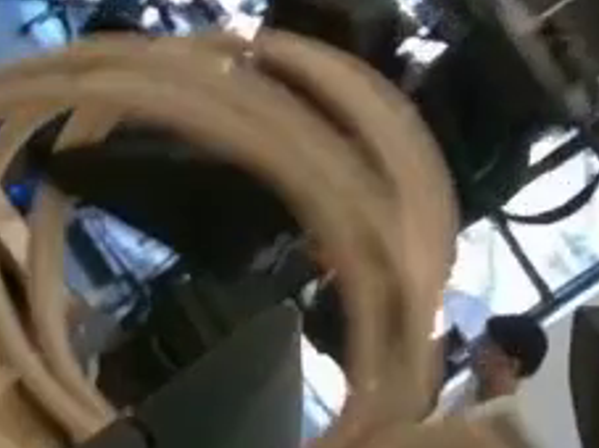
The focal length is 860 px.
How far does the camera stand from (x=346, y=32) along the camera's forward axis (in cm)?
30.2

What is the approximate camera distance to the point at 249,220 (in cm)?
29.9

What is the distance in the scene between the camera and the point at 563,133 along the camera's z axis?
1.189ft

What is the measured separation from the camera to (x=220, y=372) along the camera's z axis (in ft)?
0.28

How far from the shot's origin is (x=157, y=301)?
0.67m

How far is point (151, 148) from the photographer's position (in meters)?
0.28
